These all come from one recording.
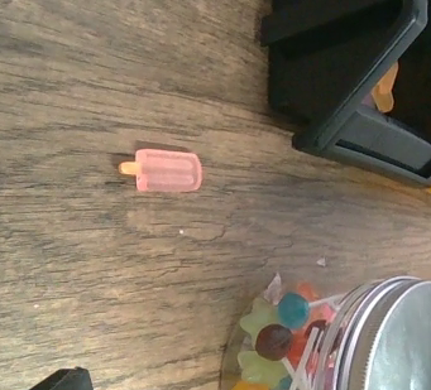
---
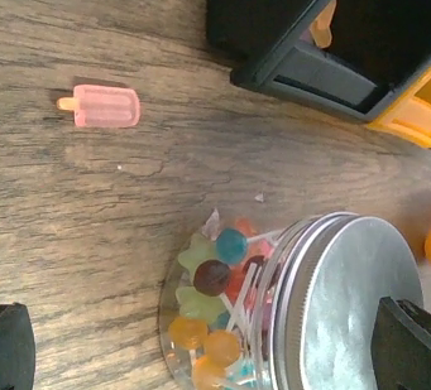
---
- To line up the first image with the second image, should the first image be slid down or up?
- up
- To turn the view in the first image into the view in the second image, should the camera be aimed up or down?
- down
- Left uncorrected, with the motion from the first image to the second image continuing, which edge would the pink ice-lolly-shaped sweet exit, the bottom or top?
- top
